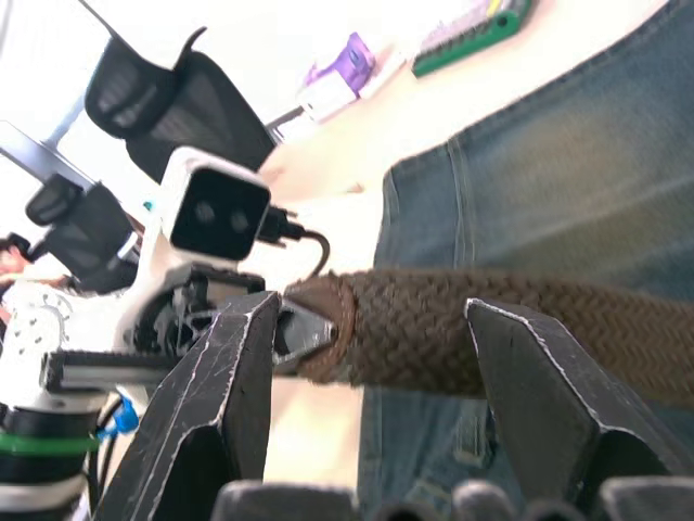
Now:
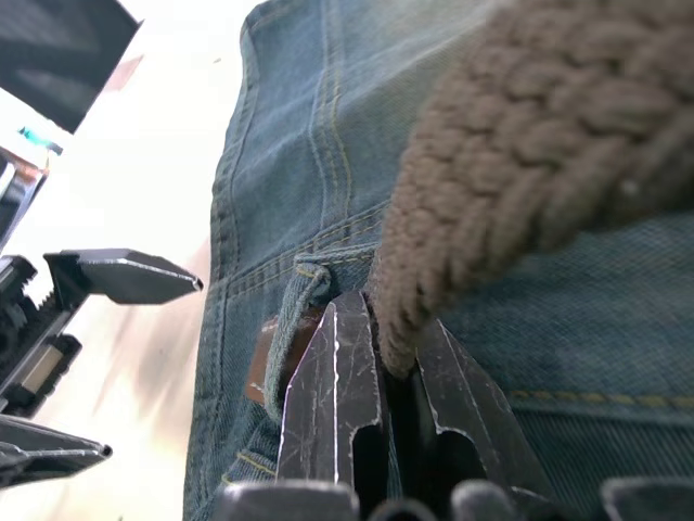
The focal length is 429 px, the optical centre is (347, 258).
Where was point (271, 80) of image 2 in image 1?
[411, 218]
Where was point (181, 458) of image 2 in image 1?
hidden
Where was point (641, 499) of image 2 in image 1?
on the gripper
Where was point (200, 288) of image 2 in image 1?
hidden
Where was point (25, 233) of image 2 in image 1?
hidden
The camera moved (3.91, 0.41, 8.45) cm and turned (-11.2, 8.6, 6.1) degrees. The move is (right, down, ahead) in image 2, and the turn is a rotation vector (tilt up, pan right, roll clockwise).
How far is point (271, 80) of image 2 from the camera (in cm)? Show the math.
In image 1: (411, 218)
Lens distortion: small
Corrected for the turn = (411, 218) rotated by (11.2, -8.6, -6.1) degrees = (338, 128)
Shift in x = 338 − 271 = 67 px
Pixels from centre = 338 − 347 = -9 px
Depth = (focal length × move right − pixels from centre × move ahead) ÷ shift = (429 × 3.91 − (-9) × 8.45) ÷ 67 = (1677.39 − (-76.05)) ÷ 67 = 1753.44 ÷ 67 = 26.2 cm
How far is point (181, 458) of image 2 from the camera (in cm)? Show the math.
In image 1: hidden, so can't triangulate
Estimated depth ≈ 16.8 cm
